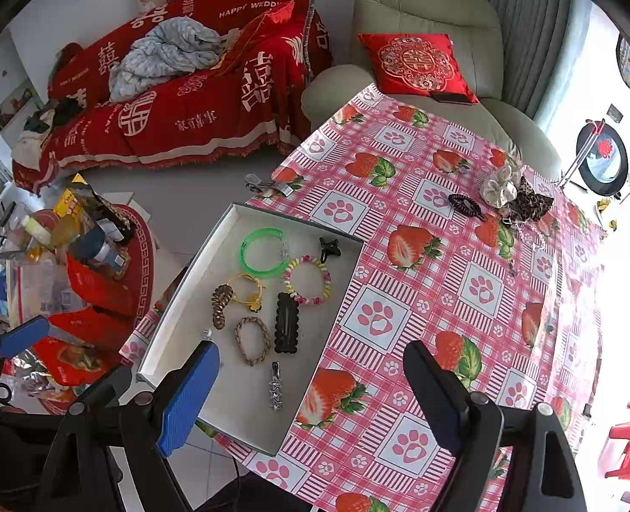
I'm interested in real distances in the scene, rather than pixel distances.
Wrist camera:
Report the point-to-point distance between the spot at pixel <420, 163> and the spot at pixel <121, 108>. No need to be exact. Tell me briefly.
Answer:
approx 1516 millimeters
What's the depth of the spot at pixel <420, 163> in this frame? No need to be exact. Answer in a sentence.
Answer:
That's 471 millimeters.
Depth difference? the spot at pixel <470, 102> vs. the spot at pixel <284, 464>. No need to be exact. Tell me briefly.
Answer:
Just about 526 millimeters.
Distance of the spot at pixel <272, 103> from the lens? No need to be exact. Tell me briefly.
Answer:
Around 910 millimeters.
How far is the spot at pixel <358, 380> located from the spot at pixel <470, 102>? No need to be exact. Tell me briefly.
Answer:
1059 millimeters
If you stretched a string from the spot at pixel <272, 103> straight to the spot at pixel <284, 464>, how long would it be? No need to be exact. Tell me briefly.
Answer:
1097 millimeters
